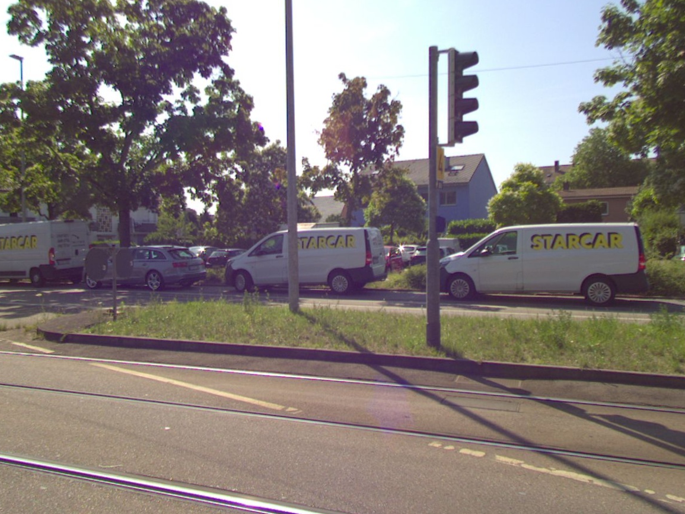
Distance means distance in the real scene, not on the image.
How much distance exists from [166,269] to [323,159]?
6.49 metres

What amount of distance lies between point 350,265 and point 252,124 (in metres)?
8.71

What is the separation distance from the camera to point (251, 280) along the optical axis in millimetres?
18059

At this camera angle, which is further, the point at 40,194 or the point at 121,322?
the point at 40,194

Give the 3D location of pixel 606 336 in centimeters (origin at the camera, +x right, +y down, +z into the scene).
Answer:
(323, 95, 766)

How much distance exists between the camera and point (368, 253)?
16937 mm

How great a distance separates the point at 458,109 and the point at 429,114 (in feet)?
1.14

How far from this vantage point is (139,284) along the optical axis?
19.5 m

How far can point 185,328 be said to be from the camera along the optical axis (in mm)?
8745

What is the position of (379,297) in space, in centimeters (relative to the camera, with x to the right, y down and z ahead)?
(103, 109, 1701)

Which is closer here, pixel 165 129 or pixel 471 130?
pixel 471 130

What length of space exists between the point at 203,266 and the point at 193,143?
548cm

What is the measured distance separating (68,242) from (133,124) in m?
5.44

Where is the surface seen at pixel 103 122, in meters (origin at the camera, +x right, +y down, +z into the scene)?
(-9.75, -5.31, 23.21)

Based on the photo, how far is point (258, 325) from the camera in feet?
28.9

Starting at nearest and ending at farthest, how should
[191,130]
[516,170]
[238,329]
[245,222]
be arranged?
[238,329] < [191,130] < [516,170] < [245,222]

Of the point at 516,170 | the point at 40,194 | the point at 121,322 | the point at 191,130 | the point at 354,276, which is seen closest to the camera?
the point at 121,322

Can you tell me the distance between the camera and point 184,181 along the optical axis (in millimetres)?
23794

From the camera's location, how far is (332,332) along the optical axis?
8132 millimetres

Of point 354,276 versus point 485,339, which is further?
point 354,276

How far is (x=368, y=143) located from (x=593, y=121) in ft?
22.1

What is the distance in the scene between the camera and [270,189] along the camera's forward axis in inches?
1842

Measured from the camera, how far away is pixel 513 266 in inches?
592
